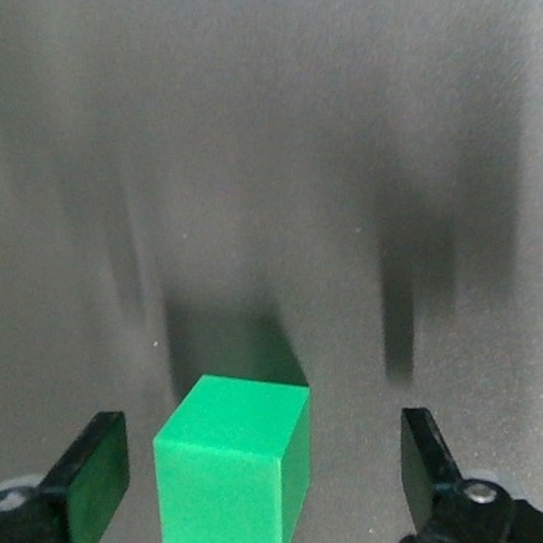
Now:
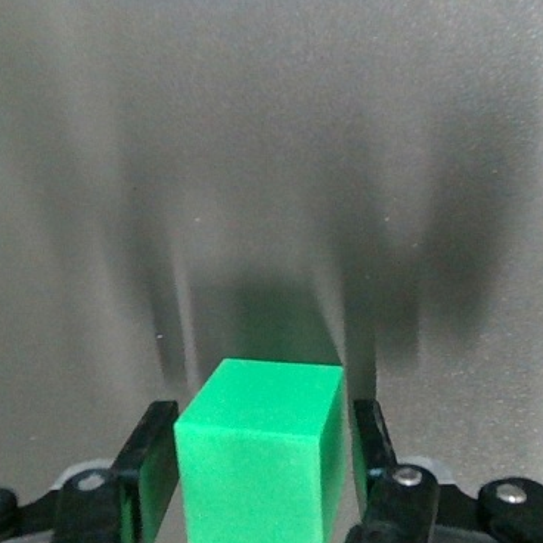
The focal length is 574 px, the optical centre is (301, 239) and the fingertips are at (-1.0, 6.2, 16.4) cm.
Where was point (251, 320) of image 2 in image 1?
[227, 338]
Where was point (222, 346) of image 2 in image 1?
[200, 362]
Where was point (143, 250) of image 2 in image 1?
[128, 269]
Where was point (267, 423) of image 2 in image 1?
[236, 440]
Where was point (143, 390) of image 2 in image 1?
[127, 402]
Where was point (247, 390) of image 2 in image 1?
[220, 407]
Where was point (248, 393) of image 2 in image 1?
[221, 410]
